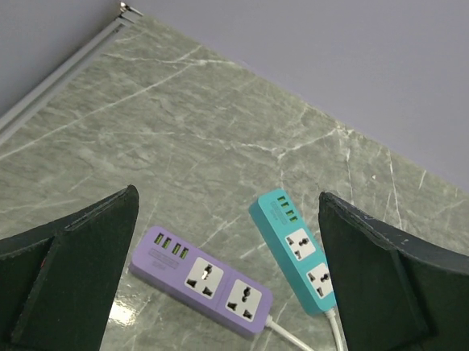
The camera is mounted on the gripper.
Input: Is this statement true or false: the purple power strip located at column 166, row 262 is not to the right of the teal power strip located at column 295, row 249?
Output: true
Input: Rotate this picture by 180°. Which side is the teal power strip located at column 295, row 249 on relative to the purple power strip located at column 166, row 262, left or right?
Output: left
